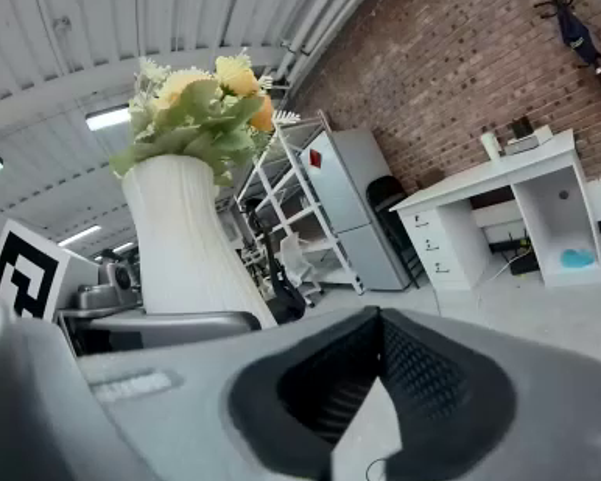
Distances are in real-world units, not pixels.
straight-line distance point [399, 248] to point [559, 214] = 1.2 metres
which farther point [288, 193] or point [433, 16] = Point [288, 193]
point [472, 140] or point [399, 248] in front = Point [472, 140]
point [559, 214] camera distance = 0.9 metres
